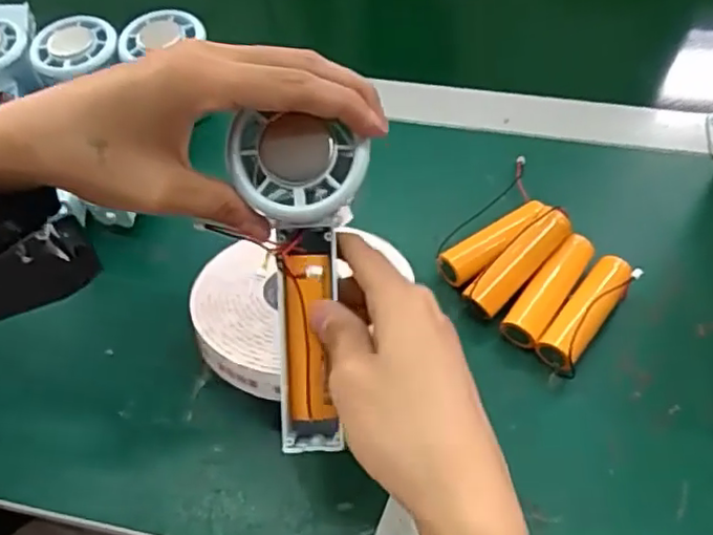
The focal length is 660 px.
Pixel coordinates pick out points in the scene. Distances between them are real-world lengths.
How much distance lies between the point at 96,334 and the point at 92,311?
0.018 metres

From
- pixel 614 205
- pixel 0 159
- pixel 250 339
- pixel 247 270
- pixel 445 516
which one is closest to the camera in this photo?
pixel 445 516

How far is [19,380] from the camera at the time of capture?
0.362 meters

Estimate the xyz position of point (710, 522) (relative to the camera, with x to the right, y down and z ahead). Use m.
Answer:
(0.170, 0.123, 0.316)

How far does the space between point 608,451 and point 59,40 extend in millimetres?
435

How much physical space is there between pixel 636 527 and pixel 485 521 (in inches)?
6.04

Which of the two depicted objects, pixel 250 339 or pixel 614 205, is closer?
pixel 250 339

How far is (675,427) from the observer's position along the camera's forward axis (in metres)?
0.341

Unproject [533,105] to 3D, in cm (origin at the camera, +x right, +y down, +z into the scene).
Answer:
(12.6, -11.6, 47.0)

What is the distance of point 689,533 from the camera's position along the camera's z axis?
1.029 ft

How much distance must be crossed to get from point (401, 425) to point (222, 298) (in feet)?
0.525

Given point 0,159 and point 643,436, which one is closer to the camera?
point 0,159

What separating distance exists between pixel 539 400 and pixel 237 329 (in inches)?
6.50

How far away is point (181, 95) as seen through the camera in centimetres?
23.5

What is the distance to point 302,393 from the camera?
28.2 centimetres

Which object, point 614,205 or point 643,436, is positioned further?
point 614,205

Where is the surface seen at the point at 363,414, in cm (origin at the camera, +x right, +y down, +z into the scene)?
(0.2, 5.0, 22.3)

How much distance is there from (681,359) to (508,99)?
0.218 metres

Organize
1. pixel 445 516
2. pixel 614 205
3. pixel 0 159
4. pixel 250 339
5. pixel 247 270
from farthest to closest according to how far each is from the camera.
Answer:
pixel 614 205, pixel 247 270, pixel 250 339, pixel 0 159, pixel 445 516

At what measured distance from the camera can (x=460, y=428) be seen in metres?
0.218

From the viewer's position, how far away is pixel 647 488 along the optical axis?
0.326 metres

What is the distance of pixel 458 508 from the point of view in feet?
0.679

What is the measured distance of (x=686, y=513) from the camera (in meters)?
0.318
